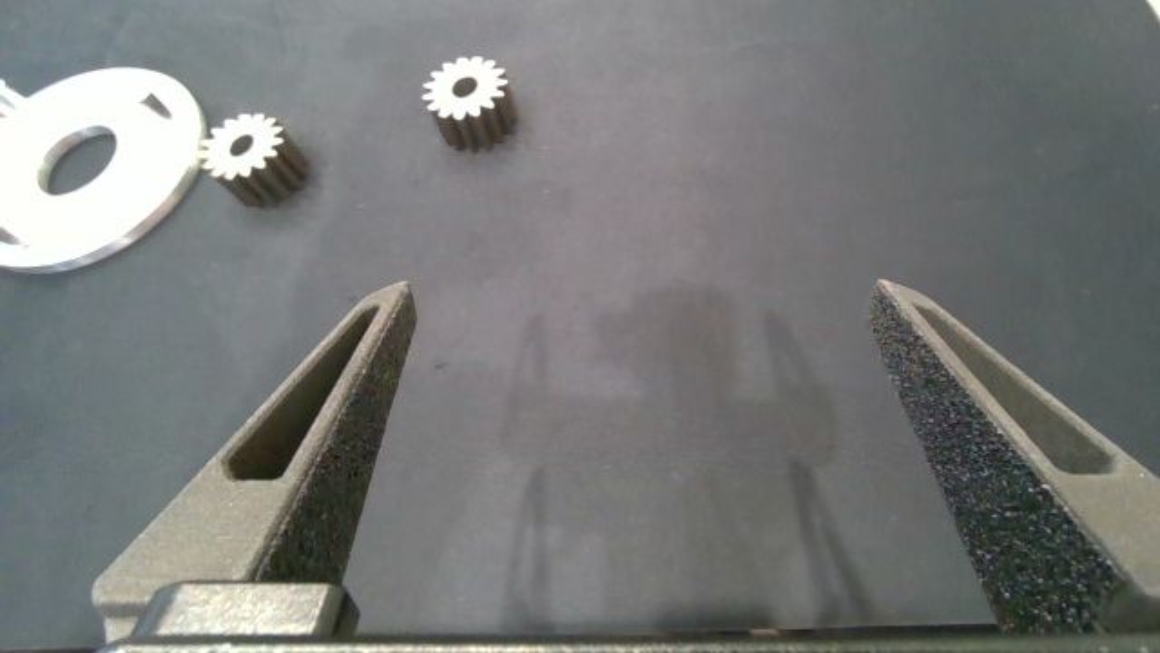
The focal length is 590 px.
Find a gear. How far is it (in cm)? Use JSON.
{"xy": [468, 98], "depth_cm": 28.9}
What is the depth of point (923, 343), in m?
0.10
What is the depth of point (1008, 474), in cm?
8.1
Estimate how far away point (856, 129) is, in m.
0.29
